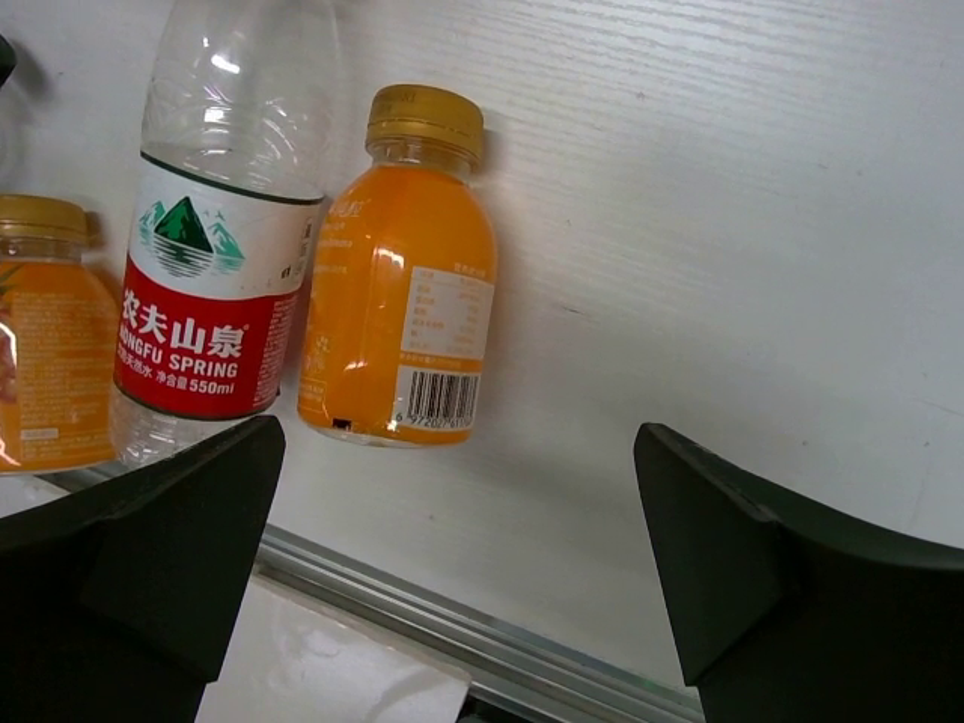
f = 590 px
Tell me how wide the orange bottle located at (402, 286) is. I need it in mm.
62 mm
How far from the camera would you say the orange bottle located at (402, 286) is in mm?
188 mm
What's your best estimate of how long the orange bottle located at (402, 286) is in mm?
118 mm
